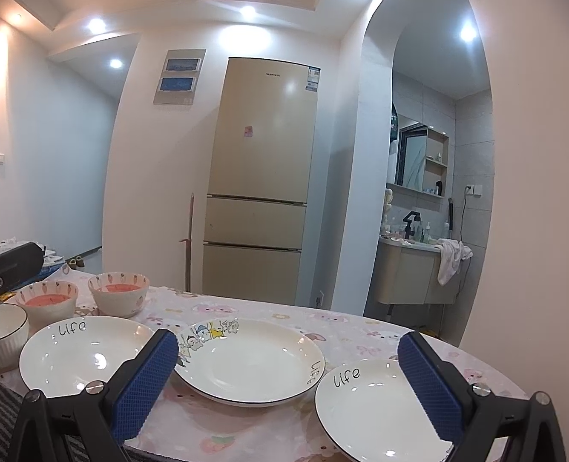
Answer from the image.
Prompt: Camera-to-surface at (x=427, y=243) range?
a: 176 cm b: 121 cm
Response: a

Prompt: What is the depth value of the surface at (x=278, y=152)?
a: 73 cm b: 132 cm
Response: b

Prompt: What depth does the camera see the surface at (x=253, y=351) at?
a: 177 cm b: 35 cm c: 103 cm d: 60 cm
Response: b

